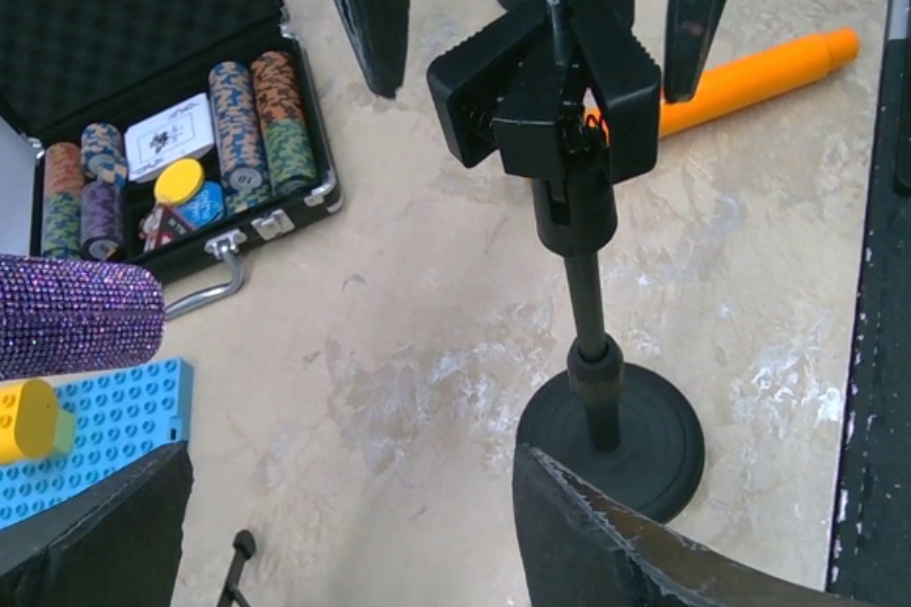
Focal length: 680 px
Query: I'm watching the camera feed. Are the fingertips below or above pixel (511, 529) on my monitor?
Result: above
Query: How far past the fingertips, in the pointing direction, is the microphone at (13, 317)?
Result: 50 millimeters
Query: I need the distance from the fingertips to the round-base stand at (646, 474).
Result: 293 millimeters
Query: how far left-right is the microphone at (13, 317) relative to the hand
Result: 95 millimeters to the left
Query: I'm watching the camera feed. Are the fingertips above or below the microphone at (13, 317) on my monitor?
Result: below
